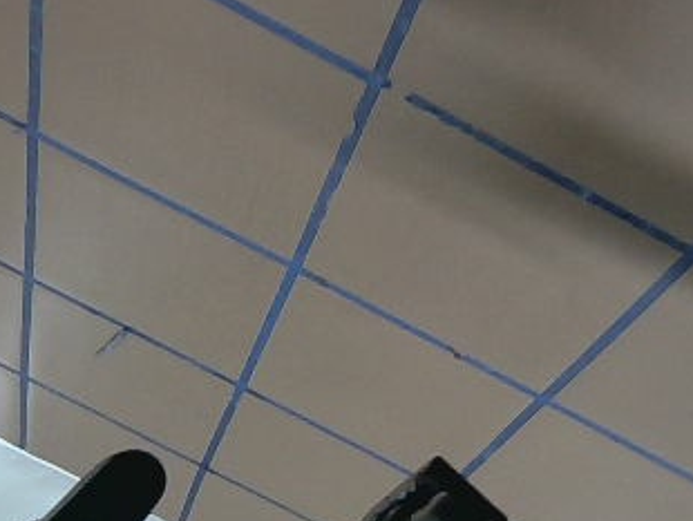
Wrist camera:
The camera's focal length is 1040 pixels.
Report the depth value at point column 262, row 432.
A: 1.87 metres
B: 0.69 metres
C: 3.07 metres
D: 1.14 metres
D

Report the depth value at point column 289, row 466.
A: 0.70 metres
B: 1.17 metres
B

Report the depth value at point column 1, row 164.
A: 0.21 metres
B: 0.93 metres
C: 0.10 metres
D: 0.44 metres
B

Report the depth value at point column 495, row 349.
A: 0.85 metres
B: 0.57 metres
A

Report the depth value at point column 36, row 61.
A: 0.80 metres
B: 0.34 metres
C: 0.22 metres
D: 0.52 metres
A

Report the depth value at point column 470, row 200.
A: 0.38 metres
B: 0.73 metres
B

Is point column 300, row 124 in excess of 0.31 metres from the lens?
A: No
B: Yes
B

